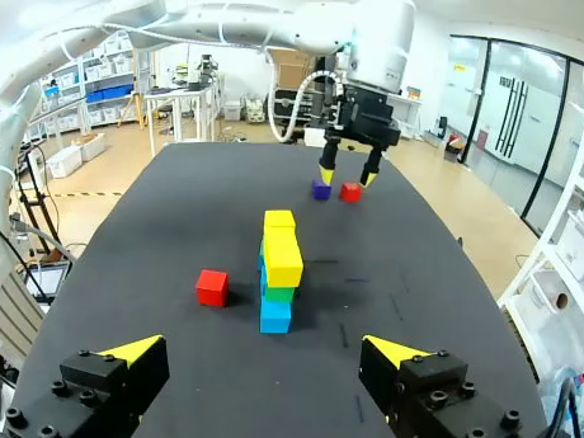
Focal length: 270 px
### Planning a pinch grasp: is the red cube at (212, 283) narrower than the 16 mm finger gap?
nope

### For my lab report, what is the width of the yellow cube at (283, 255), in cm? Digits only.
3.4

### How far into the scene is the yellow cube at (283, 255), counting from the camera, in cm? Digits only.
25.1

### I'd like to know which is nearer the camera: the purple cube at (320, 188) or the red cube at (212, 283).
red cube

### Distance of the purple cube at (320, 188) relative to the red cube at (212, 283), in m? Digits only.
0.305

